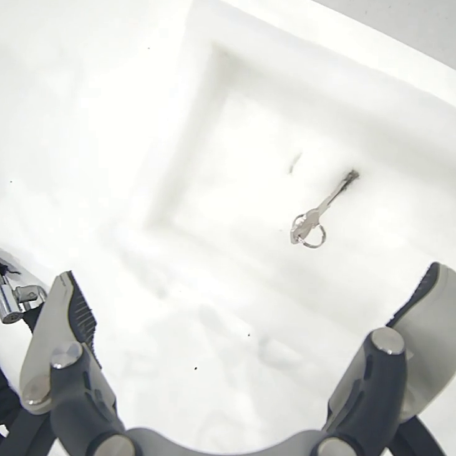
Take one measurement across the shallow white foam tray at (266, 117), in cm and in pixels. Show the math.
Real span: about 18.5 cm
Edge pixels: (292, 348), (422, 91)
Apparent span = sqrt((422 - 292)^2 + (348 - 91)^2) = 288 px
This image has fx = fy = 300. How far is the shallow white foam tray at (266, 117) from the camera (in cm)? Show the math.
Distance from the camera = focal length * real span / apparent span = 300 * 18.5 / 288 = 19.3 cm
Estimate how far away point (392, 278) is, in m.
0.194
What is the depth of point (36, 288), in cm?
30.3
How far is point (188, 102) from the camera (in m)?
0.171
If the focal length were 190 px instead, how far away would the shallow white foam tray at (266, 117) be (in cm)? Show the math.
Distance from the camera = focal length * real span / apparent span = 190 * 18.5 / 288 = 12.2 cm
